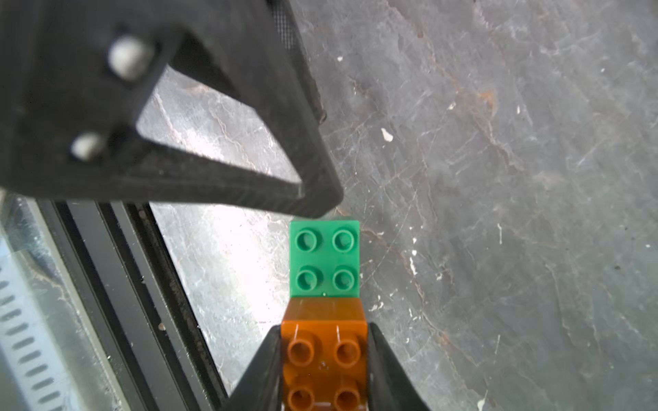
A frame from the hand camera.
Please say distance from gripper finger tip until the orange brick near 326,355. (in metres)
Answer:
0.012 metres
